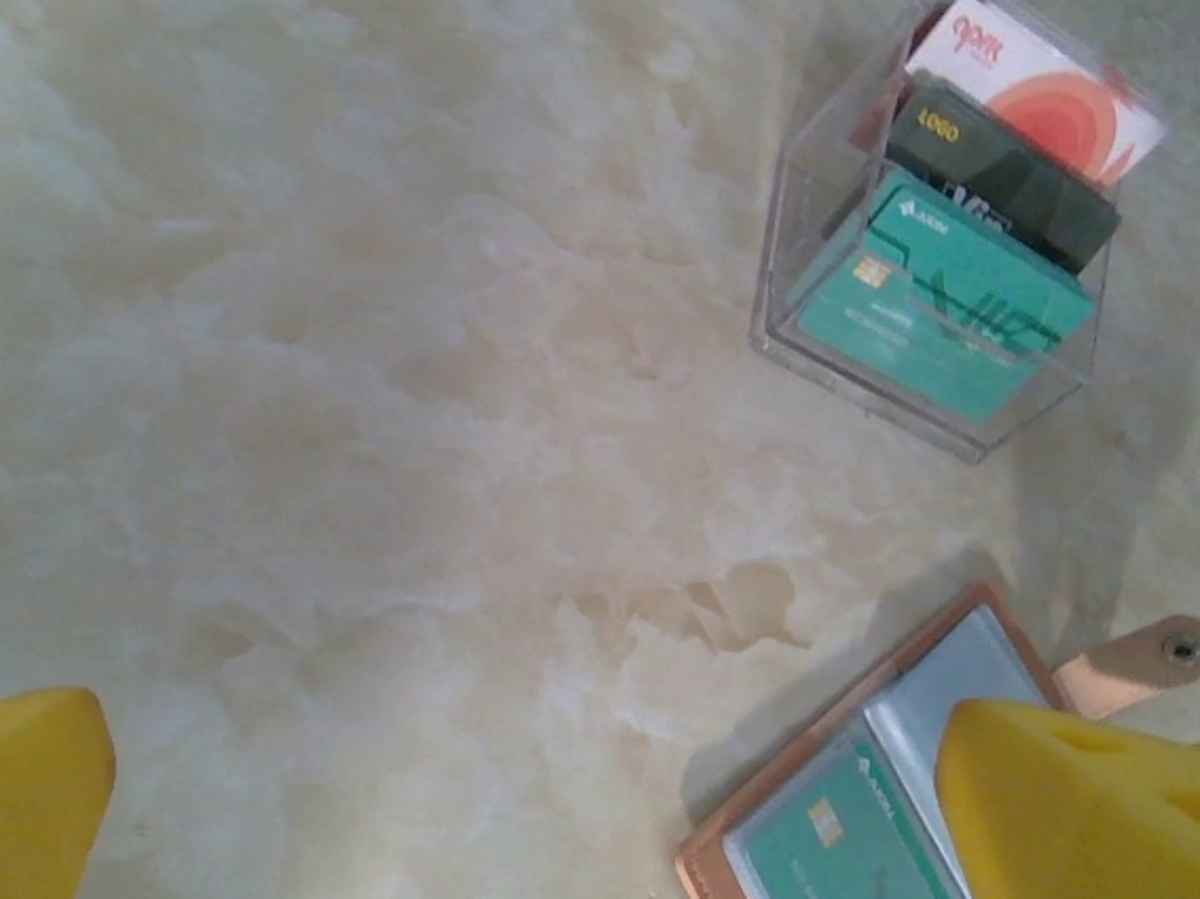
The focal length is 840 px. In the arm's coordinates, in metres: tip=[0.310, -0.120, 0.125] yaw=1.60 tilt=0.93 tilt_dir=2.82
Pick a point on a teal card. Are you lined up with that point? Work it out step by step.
Teal card: pixel (834, 859)
Spot straight below the gripper: (312, 757)
Gap right in the picture ~ 0.139 m
Gap up in the picture ~ -0.023 m
Picture right, in the arm's axes = (cos(yaw), sin(yaw)) = (cos(1.60), sin(1.60)) = (-0.029, 1.000)
Picture up, in the arm's axes = (-sin(yaw), cos(yaw)) = (-1.000, -0.029)
Move = gap right * picture right + gap up * picture up = 0.139 * (-0.029, 1.000) + (-0.023) * (-1.000, -0.029) = (0.019, 0.140) m
Goal = tip + move = (0.310, -0.120) + (0.019, 0.140) = (0.329, 0.020) m
Length of the move = sqrt(0.019**2 + 0.140**2) = 0.141 m
Lined up (within 0.02 m)? 0.141 >= 0.02, so no
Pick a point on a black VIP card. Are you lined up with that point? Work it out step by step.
Black VIP card: pixel (947, 140)
Spot straight below the gripper: (312, 757)
Gap right in the picture ~ 0.174 m
Gap up in the picture ~ 0.191 m
Picture right, in the arm's axes = (cos(yaw), sin(yaw)) = (cos(1.60), sin(1.60)) = (-0.029, 1.000)
Picture up, in the arm's axes = (-sin(yaw), cos(yaw)) = (-1.000, -0.029)
Move = gap right * picture right + gap up * picture up = 0.174 * (-0.029, 1.000) + 0.191 * (-1.000, -0.029) = (-0.196, 0.168) m
Goal = tip + move = (0.310, -0.120) + (-0.196, 0.168) = (0.114, 0.048) m
Length of the move = sqrt((-0.196)**2 + 0.168**2) = 0.258 m
Lined up (within 0.02 m)? 0.258 >= 0.02, so no
